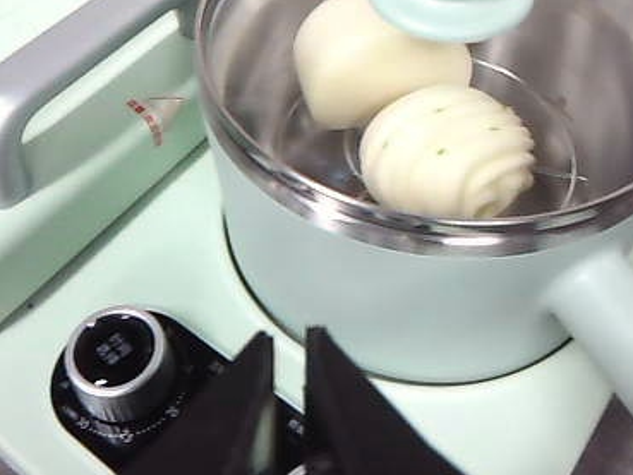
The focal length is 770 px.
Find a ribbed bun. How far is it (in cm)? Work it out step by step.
Pixel: (448, 153)
Endpoints: (359, 152), (532, 152)
Size in the image = 532 - 359 = 173 px
True size ~ 5.6 cm
Distance from the camera = focal length * true size / size in the image = 770 * 5.6 / 173 = 24.9 cm
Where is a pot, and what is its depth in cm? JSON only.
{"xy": [410, 278], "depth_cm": 21.2}
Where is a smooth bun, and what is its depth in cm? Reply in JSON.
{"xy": [357, 54], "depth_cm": 27.2}
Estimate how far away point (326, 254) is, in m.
0.218
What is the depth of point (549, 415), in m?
0.254
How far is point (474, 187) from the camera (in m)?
0.241
